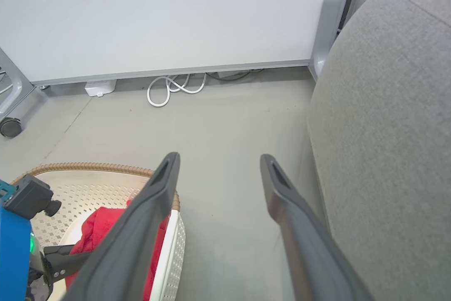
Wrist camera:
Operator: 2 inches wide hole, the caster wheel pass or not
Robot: no
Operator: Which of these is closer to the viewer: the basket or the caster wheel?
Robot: the basket
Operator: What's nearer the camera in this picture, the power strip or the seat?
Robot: the seat
